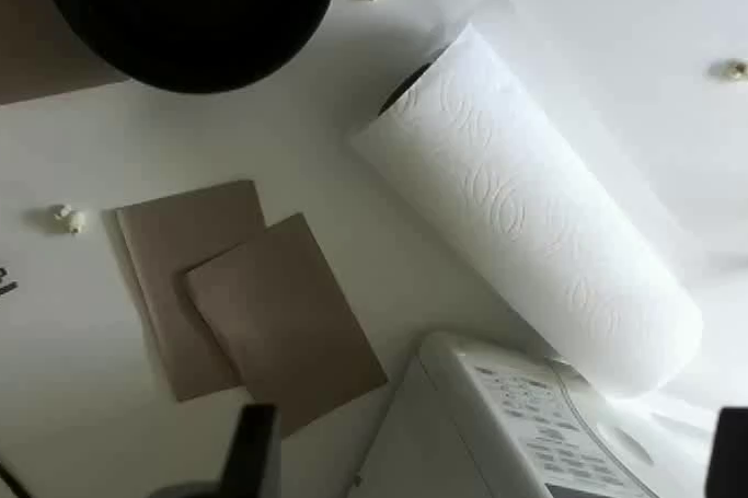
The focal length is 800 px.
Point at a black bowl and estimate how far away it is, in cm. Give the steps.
Pixel: (195, 20)
Edge pixels: (68, 22), (319, 22)
Apparent span = 319 - 68 = 251 px
Real span ~ 15.3 cm
Depth = focal length * real span / apparent span = 800 * 15.3 / 251 = 48.8 cm
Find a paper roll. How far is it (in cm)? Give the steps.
Pixel: (468, 148)
Edge pixels: (488, 281), (595, 178)
Apparent span = sqrt((595 - 488)**2 + (281 - 178)**2) = 149 px
Real span ~ 9.9 cm
Depth = focal length * real span / apparent span = 800 * 9.9 / 149 = 53.2 cm
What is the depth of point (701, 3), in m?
0.575
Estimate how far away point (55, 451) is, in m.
0.660
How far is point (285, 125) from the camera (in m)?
0.576
